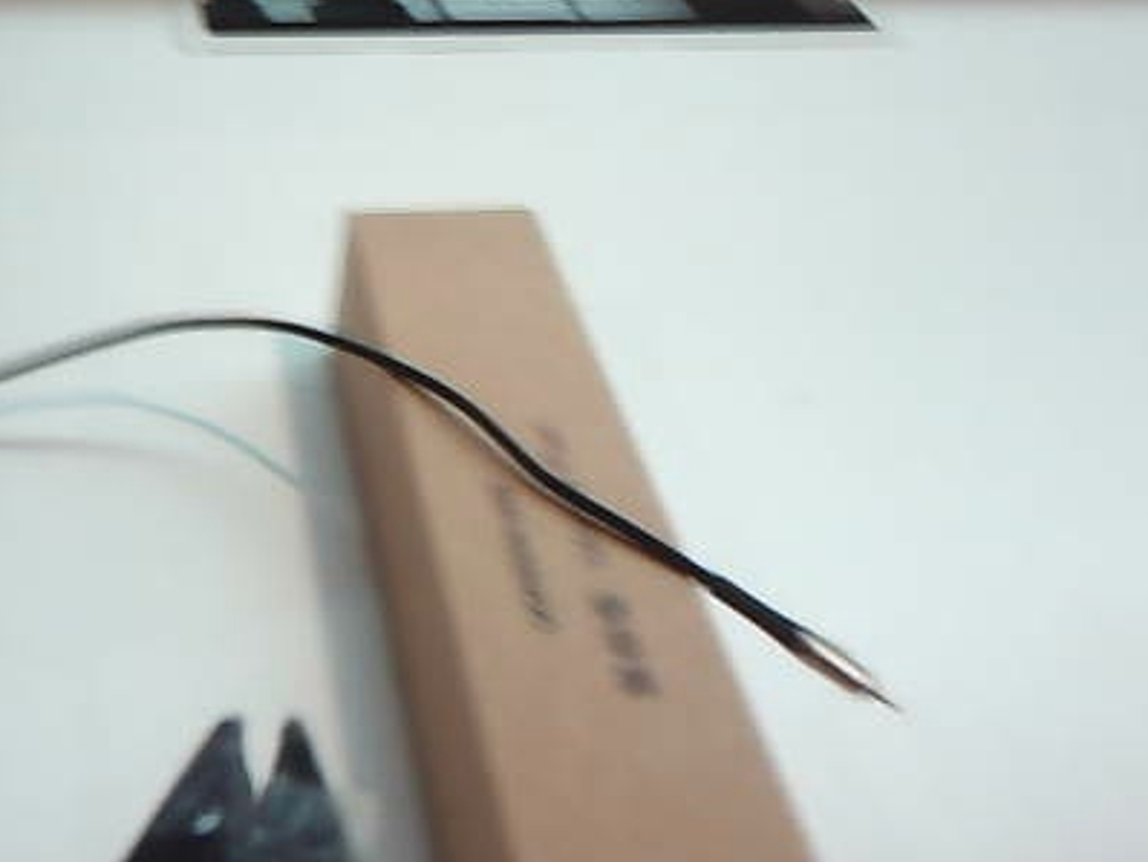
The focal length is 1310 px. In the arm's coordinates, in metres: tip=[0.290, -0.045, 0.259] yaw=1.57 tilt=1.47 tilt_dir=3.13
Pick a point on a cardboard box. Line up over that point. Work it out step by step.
Cardboard box: pixel (552, 557)
Going straight down, the gripper lands: below the image
Gap right in the image ~ 0.065 m
Gap up in the image ~ 0.172 m
Image right, in the arm's axes = (cos(yaw), sin(yaw)) = (cos(1.57), sin(1.57)) = (0.001, 1.000)
Image up, in the arm's axes = (-sin(yaw), cos(yaw)) = (-1.000, 0.001)
Move = gap right * image right + gap up * image up = 0.065 * (0.001, 1.000) + 0.172 * (-1.000, 0.001) = (-0.172, 0.065) m
Target = tip + move = (0.290, -0.045) + (-0.172, 0.065) = (0.118, 0.020) m
Length of the move = sqrt((-0.172)**2 + 0.065**2) = 0.184 m
Lined up to begin with (within 0.02 m)? 0.184 >= 0.02, so no
